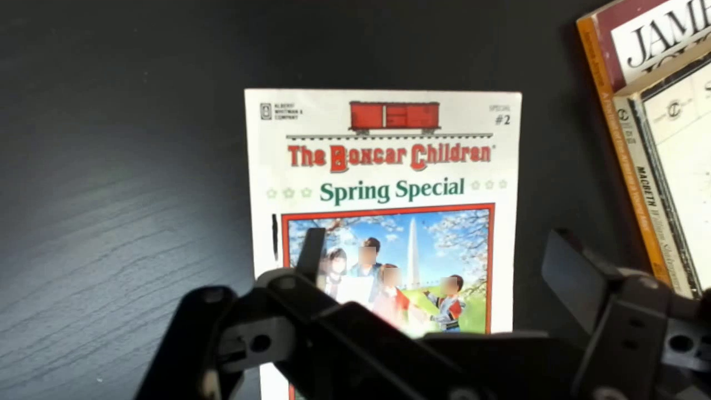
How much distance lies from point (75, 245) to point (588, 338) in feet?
0.934

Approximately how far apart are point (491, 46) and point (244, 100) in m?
0.127

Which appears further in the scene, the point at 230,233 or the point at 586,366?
the point at 230,233

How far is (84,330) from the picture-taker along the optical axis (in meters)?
0.184

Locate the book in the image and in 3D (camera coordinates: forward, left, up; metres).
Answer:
(389, 222), at (0.208, -0.016, -0.011)

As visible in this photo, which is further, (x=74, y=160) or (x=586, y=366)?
(x=74, y=160)

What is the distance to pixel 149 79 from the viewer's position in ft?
0.574

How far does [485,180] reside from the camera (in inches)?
8.56

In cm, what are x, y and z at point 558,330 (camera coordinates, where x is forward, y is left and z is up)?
(24.8, -12.1, -7.8)

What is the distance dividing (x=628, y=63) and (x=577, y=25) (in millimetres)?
33

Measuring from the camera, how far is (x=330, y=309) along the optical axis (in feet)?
0.318

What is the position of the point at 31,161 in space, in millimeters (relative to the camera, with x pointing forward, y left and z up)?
(169, 136, 17)

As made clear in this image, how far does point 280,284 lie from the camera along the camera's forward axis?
11.4 cm

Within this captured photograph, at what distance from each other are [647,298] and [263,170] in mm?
151

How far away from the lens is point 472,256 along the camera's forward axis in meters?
0.223

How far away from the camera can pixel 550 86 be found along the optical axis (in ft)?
0.727

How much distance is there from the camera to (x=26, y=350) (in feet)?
0.592

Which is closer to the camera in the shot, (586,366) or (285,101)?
(586,366)
